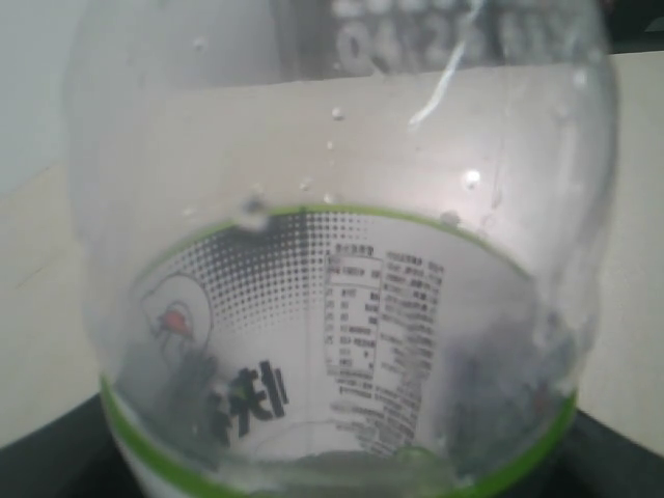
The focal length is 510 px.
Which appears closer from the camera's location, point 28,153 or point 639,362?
point 639,362

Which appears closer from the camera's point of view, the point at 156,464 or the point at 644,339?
the point at 156,464

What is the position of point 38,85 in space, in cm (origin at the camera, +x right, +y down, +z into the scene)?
(-30.2, -14.6, 53.5)

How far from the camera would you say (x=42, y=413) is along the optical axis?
254mm

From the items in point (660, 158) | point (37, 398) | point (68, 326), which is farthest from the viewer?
point (660, 158)

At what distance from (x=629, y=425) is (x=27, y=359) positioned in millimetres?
301

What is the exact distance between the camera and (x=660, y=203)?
1.093ft

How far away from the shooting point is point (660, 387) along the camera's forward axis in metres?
0.216

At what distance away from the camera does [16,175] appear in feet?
1.689

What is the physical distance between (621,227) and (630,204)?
3.0cm

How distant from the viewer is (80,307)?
327 mm

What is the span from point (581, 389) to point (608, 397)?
0.010 meters

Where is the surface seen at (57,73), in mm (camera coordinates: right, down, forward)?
(-295, -165, 559)

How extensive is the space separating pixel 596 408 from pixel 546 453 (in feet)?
0.556

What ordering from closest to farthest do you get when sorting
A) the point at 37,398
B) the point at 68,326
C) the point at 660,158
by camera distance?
the point at 37,398 → the point at 68,326 → the point at 660,158

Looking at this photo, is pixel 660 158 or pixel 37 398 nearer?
pixel 37 398

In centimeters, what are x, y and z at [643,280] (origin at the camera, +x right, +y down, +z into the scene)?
(16.6, 2.9, 27.4)

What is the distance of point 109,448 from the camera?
6.7cm

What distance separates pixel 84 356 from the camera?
0.937 feet

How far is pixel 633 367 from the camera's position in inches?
8.91

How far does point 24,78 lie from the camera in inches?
20.40

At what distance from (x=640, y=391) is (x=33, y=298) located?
1.155 feet

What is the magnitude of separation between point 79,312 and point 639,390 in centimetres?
30.5
